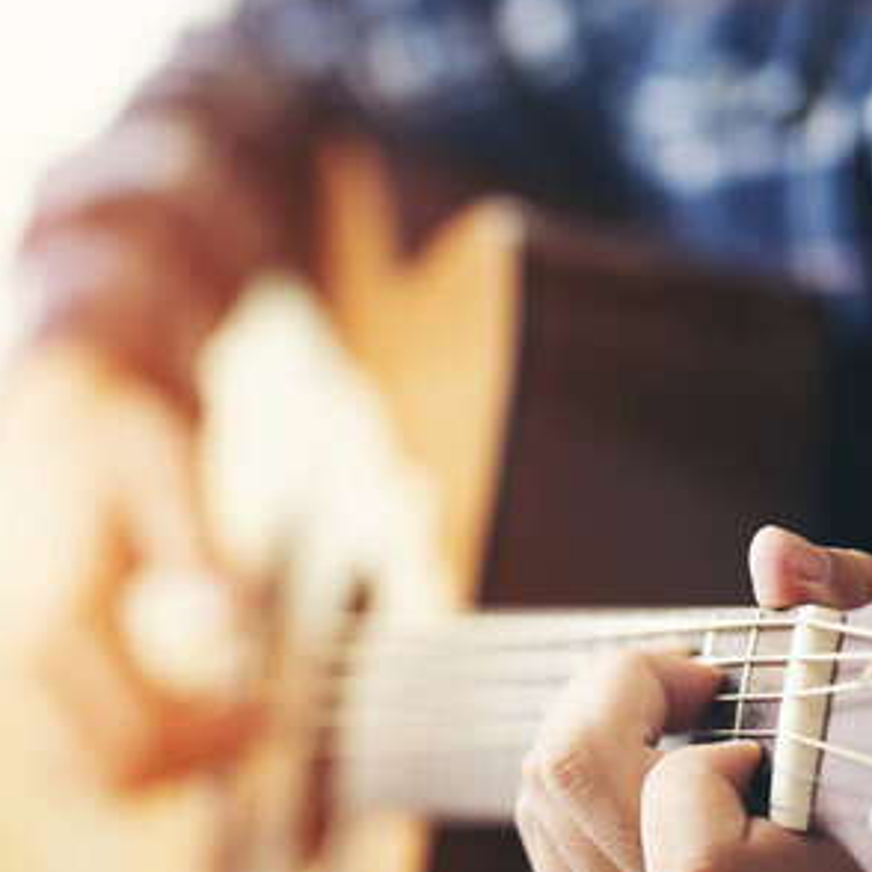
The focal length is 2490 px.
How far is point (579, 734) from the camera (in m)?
0.477
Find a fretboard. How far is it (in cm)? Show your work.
Pixel: (502, 692)
Opposite edges: (318, 740), (787, 621)
Size in the image = sqrt((787 - 318)^2 + (740 - 621)^2) = 484 px
Real size ≈ 13.6 cm
Distance = focal length * real size / size in the image = 2490 * 13.6 / 484 = 70.0 cm
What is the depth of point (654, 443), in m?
0.762
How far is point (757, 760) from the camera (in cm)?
45.9
